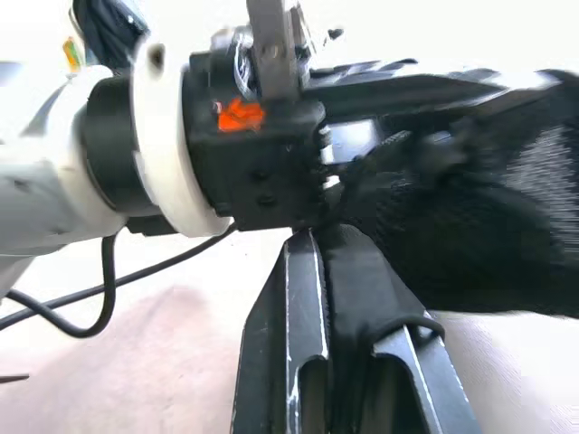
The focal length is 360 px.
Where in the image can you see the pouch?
[493,212]

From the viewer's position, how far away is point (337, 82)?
0.303 feet

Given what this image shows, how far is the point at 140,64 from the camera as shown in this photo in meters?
0.09

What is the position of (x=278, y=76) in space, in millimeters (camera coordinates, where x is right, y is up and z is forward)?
(-2, 34, 87)

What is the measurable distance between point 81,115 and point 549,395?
17.4 centimetres

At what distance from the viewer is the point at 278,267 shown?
0.07 metres

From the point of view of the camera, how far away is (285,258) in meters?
0.07

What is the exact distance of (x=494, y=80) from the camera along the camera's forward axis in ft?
0.29

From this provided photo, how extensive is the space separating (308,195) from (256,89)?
0.03 m

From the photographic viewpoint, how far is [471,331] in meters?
0.15

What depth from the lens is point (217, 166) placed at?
95 mm

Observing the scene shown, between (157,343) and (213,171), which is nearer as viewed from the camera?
(213,171)

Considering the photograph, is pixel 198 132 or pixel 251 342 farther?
pixel 198 132

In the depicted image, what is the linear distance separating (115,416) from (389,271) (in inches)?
7.66

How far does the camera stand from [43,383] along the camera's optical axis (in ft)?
0.76

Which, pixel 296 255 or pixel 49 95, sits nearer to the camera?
pixel 296 255

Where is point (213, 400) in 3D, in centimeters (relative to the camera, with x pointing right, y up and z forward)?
(-3.6, -9.0, 17.7)

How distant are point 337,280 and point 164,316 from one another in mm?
199
